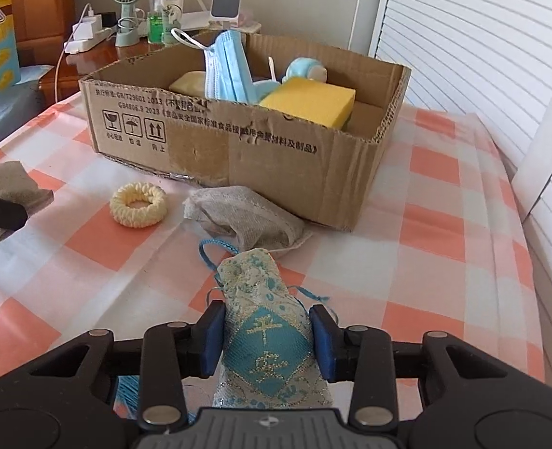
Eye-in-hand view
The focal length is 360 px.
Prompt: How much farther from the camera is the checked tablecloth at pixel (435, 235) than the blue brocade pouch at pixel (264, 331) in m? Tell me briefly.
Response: That's about 0.140 metres.

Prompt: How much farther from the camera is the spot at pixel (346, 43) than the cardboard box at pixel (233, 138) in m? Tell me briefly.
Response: That's about 0.730 metres.

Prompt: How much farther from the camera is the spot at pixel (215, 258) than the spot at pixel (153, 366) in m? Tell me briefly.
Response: That's about 0.153 metres.

